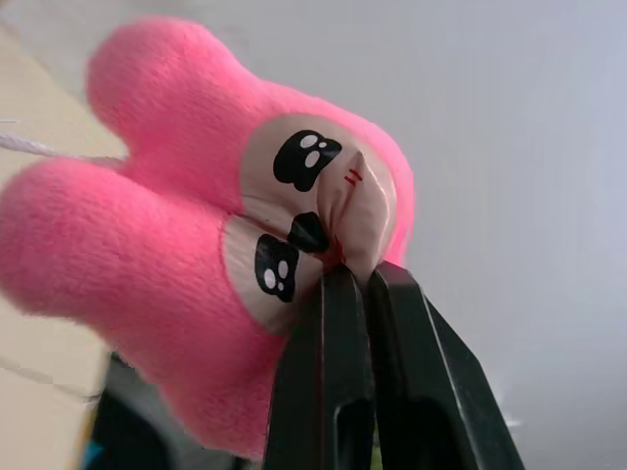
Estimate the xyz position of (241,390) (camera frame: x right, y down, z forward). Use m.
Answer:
(-0.015, 0.033, 0.085)

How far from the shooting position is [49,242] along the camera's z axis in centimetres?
6.2

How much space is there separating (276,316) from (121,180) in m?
0.04

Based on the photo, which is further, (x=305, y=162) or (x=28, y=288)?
(x=305, y=162)

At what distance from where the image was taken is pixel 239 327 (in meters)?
0.08

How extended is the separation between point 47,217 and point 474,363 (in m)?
0.07

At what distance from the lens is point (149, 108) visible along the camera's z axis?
0.09 m

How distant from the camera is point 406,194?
0.10 metres

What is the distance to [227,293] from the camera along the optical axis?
0.262 ft

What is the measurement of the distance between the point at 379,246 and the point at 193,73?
0.06 metres

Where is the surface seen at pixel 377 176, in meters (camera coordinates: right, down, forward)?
(0.014, -0.013, 0.090)

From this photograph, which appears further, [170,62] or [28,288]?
[170,62]

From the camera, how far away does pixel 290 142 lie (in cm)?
9.2

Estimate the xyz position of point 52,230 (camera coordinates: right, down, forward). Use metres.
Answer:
(-0.041, -0.001, 0.062)

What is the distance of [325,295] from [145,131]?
55mm

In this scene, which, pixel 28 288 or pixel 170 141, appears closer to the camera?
pixel 28 288

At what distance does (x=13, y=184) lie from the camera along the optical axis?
63 millimetres

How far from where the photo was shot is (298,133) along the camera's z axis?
92mm

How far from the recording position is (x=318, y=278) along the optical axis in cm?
8.9

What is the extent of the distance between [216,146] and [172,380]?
0.170ft
